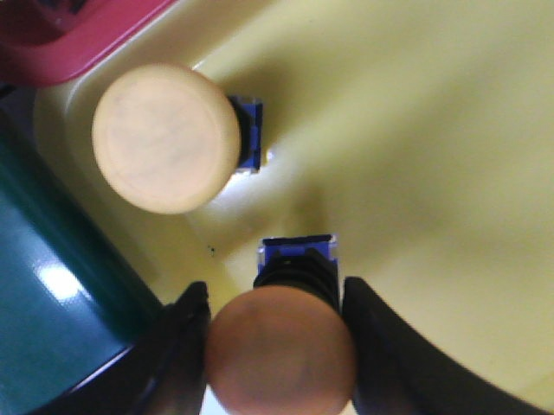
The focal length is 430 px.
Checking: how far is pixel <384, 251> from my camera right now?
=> Roughly 19.1cm
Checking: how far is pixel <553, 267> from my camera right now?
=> Roughly 18.6cm
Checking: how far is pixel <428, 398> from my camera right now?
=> Roughly 6.4cm
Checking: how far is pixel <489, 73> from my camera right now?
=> Roughly 17.5cm
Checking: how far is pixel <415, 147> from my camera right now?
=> Roughly 18.3cm
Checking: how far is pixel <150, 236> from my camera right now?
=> Roughly 17.5cm
